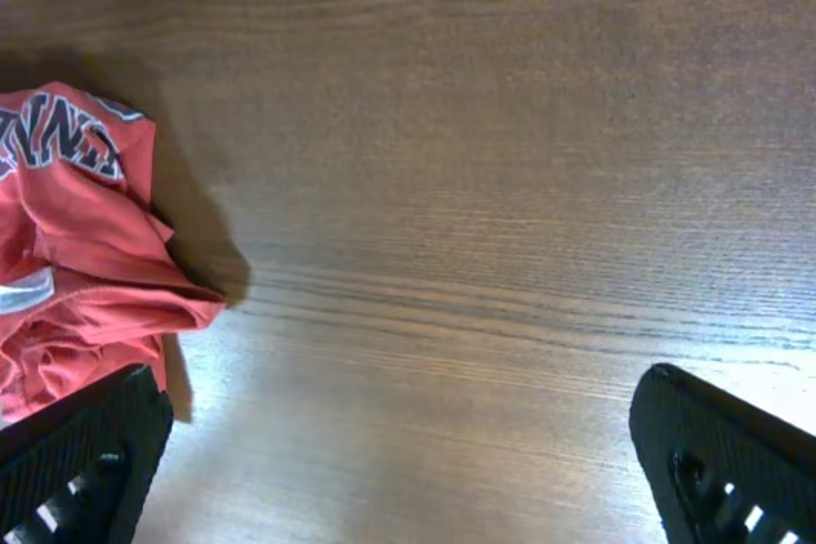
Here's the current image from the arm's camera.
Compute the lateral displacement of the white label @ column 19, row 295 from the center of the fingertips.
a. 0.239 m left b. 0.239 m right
a
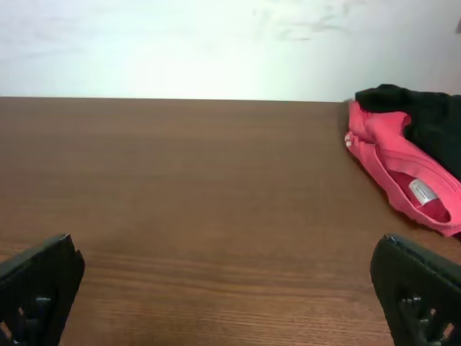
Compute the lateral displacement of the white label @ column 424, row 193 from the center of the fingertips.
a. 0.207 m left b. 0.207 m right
b
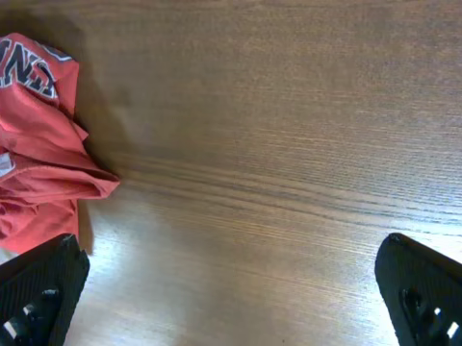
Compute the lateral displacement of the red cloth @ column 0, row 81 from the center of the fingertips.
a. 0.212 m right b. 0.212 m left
b
